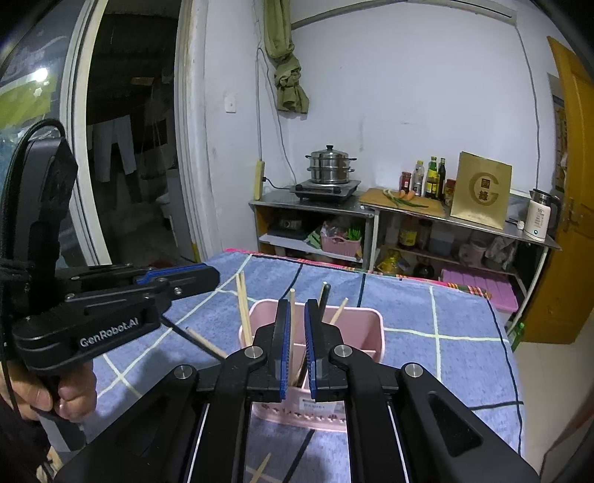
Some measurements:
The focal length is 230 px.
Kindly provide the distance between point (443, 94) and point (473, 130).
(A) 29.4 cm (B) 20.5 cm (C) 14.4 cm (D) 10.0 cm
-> A
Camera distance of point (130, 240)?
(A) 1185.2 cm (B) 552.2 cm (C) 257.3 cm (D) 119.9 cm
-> C
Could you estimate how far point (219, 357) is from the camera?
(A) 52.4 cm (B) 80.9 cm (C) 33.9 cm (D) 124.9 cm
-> C
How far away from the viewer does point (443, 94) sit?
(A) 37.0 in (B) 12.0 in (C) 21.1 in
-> A
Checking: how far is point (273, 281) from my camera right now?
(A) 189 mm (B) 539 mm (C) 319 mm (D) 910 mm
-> B
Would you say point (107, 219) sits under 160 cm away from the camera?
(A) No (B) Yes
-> A
